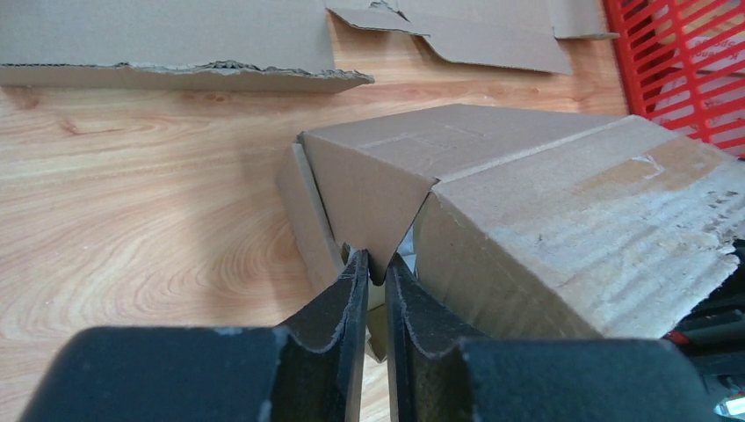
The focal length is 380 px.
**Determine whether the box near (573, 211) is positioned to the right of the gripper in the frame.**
yes

